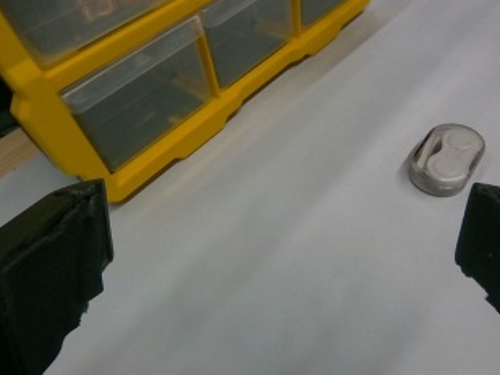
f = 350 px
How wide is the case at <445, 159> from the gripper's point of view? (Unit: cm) 4.1 centimetres
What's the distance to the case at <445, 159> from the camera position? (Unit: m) 0.255 metres
